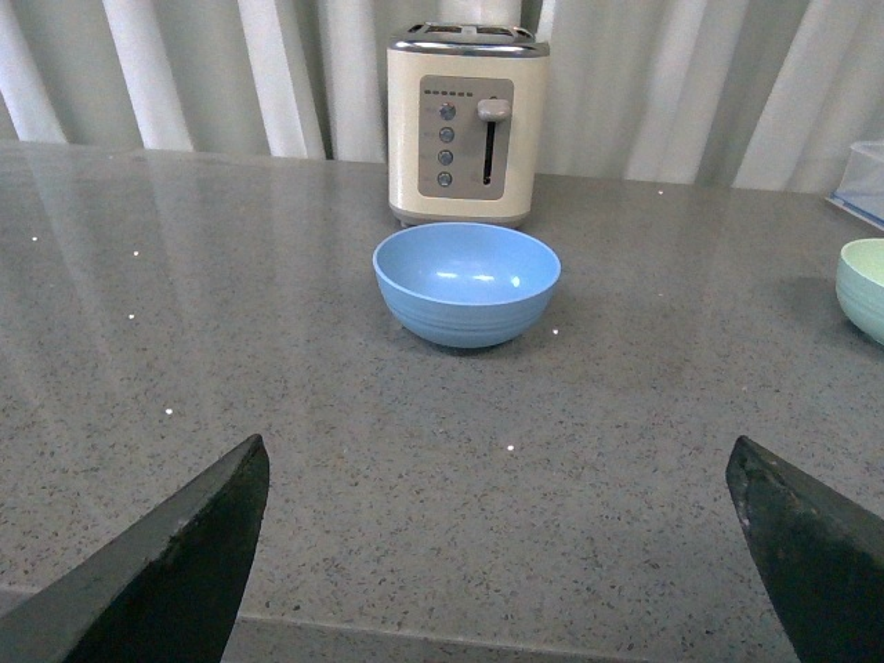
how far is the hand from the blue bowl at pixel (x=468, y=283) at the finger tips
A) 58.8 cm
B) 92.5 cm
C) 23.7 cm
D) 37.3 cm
D
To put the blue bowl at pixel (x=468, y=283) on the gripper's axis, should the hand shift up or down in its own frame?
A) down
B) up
A
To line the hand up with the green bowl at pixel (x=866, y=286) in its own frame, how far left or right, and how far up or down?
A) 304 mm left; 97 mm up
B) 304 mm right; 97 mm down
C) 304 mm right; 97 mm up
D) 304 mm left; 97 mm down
B
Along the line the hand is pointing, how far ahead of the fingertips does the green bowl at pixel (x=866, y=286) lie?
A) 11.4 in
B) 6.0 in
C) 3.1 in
A
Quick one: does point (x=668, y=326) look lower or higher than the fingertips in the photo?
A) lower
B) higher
B
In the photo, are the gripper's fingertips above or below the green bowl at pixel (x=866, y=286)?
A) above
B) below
B
